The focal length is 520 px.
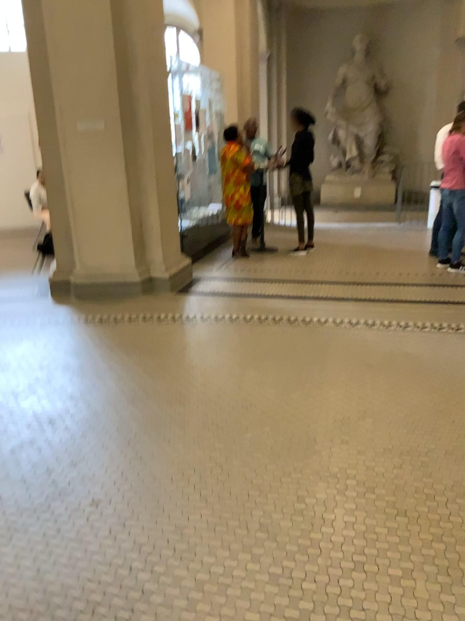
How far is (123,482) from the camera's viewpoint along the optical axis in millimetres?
2246

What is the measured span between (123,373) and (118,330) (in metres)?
0.88

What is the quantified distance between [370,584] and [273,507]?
485mm

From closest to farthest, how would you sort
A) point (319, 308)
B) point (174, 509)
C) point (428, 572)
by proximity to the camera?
point (428, 572)
point (174, 509)
point (319, 308)

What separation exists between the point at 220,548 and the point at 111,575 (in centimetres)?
39

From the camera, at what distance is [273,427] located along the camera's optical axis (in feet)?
8.69

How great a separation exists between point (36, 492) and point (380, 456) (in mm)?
1535

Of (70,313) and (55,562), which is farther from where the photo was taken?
(70,313)

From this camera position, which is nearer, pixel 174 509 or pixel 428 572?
pixel 428 572

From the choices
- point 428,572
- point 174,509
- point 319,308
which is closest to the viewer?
point 428,572

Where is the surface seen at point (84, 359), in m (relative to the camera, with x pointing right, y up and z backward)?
(-1.04, -0.35, -3.61)

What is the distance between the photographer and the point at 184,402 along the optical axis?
2930 millimetres

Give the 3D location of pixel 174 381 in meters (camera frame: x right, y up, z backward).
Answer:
(-0.37, -0.45, -3.21)

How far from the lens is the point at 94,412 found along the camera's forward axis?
9.37ft

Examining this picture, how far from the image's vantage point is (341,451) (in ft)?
7.96

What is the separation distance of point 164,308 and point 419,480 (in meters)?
2.91

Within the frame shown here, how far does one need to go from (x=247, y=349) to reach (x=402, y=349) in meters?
1.08

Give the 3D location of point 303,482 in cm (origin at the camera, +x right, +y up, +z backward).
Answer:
(30, -74, -221)

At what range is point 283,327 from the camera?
4074 millimetres

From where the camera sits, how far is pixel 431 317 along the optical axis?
4.05 m

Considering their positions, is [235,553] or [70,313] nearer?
[235,553]

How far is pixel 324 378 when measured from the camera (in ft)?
10.4

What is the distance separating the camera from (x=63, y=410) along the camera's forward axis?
9.50 ft
